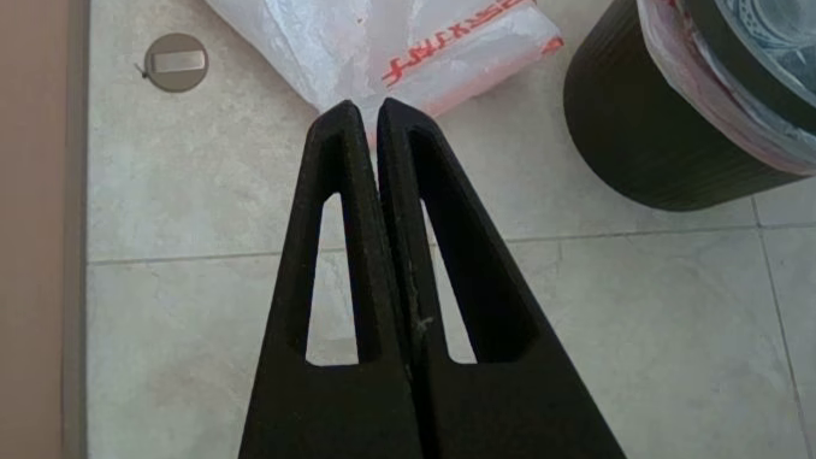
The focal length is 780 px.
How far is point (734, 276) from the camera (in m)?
0.70
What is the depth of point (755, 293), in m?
0.70
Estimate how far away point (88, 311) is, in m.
0.65
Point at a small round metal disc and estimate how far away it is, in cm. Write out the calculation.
Location: (175, 57)
Endpoints: (155, 84), (198, 41)
Span in the image = sqrt((198 - 155)**2 + (84 - 41)**2) = 61 px
Real span ~ 5.7 cm
Depth = focal length * real span / span in the image = 780 * 5.7 / 61 = 72.9 cm
